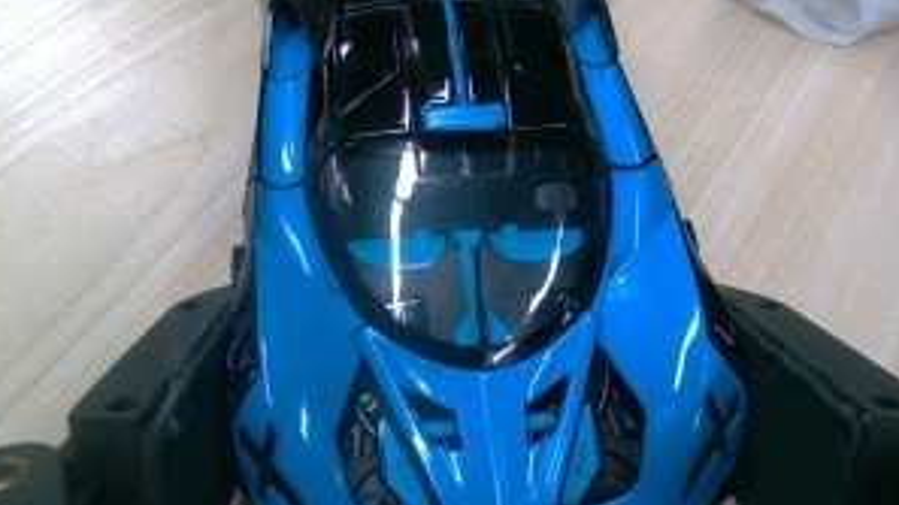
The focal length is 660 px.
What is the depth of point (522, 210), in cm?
8.6
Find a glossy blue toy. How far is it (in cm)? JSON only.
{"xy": [485, 373], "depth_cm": 8.4}
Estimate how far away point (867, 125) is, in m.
0.14
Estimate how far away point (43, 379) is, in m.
0.11
